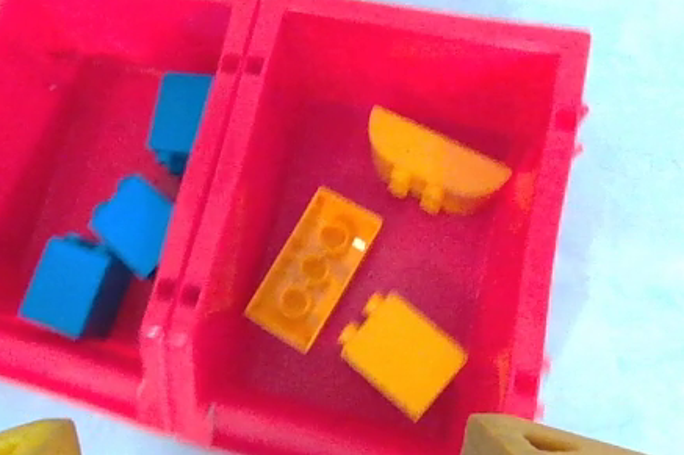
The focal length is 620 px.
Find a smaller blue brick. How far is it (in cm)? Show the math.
Location: (77, 286)
Edges: (35, 270), (120, 306)
Span in pixels = √((120 − 35)² + (306 − 270)²) = 92 px
Real span ≈ 4.1 cm
Depth = focal length × real span ÷ span in pixels = 620 × 4.1 ÷ 92 = 27.6 cm
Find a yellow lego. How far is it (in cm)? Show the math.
Location: (296, 296)
Edges: (274, 335), (353, 203)
Span in pixels = √((353 − 274)² + (335 − 203)²) = 154 px
Real span ≈ 6.5 cm
Depth = focal length × real span ÷ span in pixels = 620 × 6.5 ÷ 154 = 26.2 cm
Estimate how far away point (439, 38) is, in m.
0.22
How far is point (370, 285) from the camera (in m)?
0.28
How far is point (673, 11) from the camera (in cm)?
28.7
